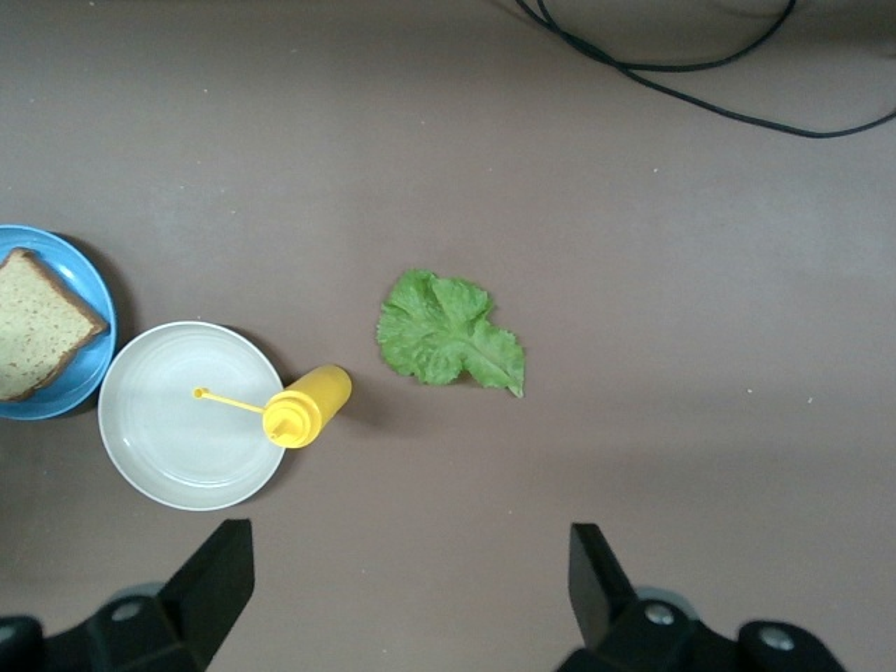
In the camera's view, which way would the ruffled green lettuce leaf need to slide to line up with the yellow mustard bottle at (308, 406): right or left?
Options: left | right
left
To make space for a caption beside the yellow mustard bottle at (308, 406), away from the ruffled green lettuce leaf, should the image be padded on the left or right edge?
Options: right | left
left
